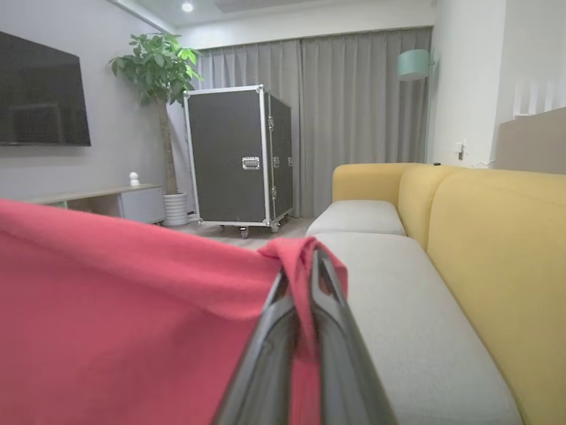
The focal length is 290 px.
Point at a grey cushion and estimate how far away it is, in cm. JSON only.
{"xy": [367, 219], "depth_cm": 181.1}
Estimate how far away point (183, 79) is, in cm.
284.2
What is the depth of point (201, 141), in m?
2.527
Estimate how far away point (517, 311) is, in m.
0.540
